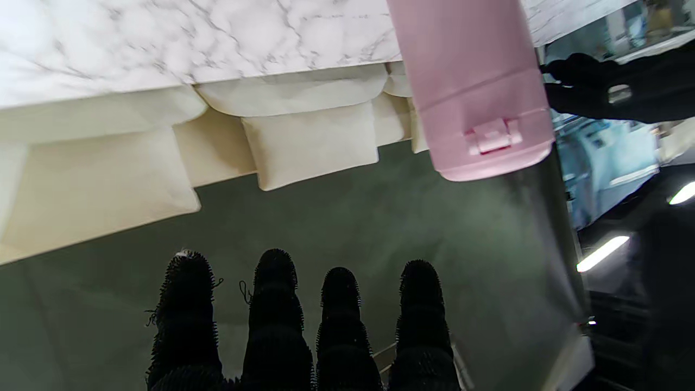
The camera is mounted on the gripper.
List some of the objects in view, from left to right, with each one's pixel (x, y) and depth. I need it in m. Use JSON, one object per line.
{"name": "cream cushion", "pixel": [70, 192], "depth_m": 0.414}
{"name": "beige sofa", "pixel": [73, 171], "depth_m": 0.419}
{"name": "cream cushion", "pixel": [146, 110], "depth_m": 0.470}
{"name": "cream cushion", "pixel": [214, 147], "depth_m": 0.540}
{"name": "cream cushion", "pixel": [288, 149], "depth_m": 0.619}
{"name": "cream cushion", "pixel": [316, 90], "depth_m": 0.637}
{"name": "cream cushion", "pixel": [391, 114], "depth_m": 0.758}
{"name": "cream cushion", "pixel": [397, 83], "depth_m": 0.760}
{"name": "cream cushion", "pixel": [419, 144], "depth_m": 0.804}

